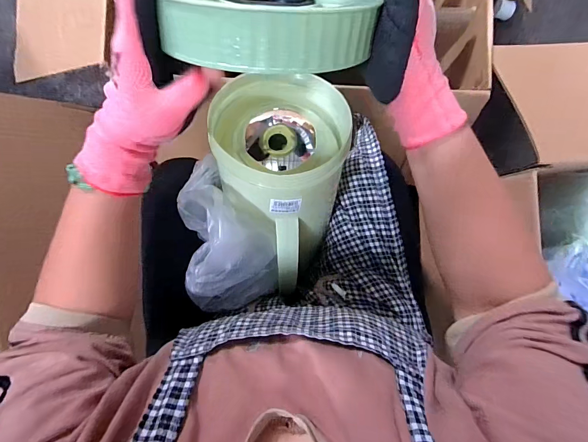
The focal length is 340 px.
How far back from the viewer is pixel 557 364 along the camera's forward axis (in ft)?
0.740

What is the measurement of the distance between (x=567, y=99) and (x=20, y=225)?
103.8 centimetres

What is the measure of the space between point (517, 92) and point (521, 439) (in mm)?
794

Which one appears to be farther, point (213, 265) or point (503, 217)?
point (213, 265)

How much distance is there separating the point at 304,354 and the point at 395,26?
250mm

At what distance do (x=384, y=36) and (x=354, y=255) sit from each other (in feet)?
0.880

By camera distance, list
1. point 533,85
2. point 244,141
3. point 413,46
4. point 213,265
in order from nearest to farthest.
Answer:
point 413,46 → point 213,265 → point 244,141 → point 533,85

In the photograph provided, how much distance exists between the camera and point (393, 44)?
221 mm

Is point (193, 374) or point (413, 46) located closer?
point (413, 46)

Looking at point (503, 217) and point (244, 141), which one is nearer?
point (503, 217)

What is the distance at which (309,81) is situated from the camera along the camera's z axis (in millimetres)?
373

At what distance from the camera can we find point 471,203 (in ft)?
0.884

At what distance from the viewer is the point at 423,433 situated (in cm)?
22.3

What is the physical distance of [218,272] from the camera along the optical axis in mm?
332

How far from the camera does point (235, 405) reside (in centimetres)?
26.4

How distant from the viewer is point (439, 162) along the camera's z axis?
26.0 centimetres

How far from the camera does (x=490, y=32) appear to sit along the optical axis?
51.0 centimetres

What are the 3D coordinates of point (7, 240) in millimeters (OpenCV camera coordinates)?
(-389, 26, 462)

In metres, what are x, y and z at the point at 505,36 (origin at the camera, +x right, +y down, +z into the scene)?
(0.583, -0.507, 0.935)

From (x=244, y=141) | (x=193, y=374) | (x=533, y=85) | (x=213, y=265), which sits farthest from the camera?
(x=533, y=85)

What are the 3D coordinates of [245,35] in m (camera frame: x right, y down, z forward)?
(-0.032, -0.122, 0.223)

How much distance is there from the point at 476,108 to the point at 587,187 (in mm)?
239

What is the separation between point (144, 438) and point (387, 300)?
0.923 ft
